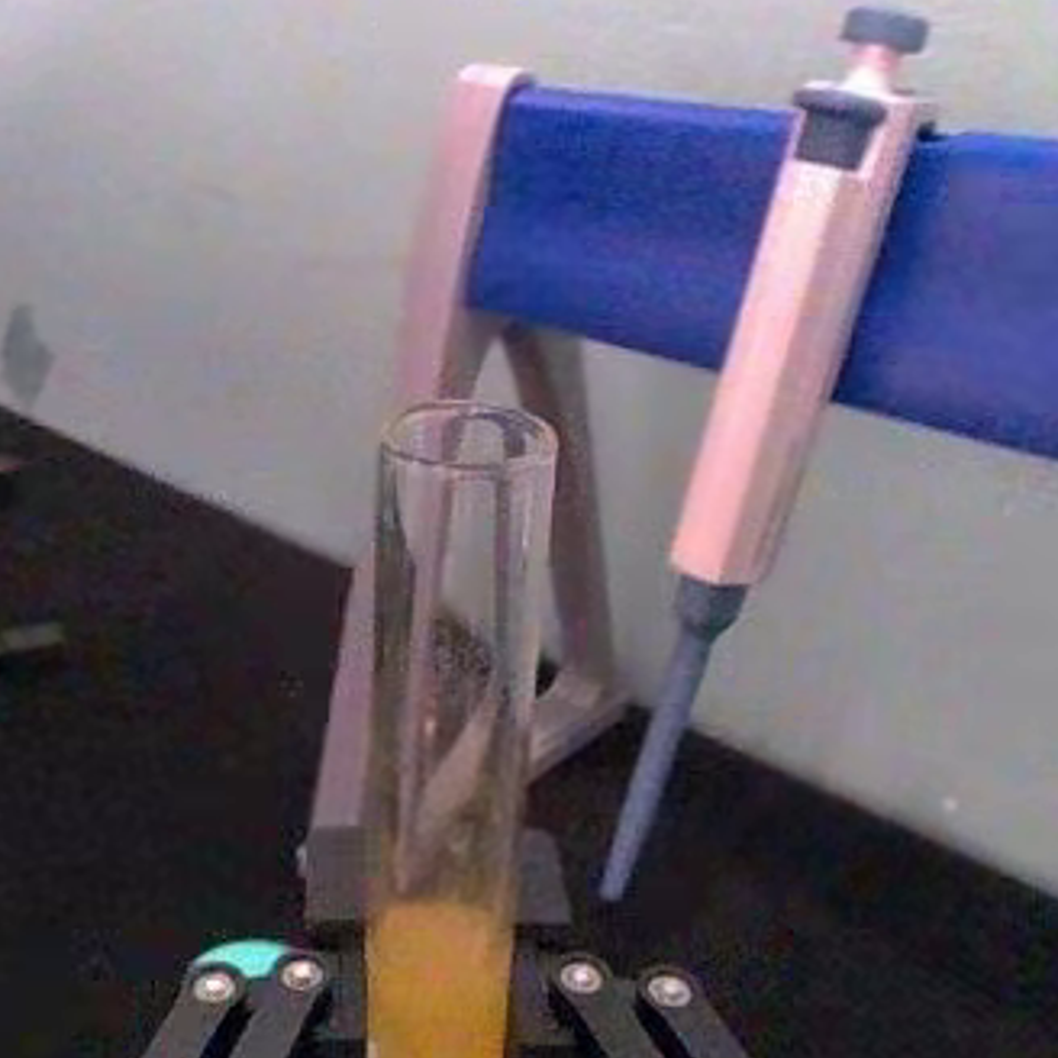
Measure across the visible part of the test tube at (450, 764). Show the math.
Real size ~ 1.5 cm
Endpoints: (372, 758), (523, 770)
Apparent size = sqrt((523 - 372)**2 + (770 - 758)**2) = 151 px
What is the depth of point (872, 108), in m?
0.27
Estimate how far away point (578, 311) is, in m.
0.36
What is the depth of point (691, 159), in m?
0.34
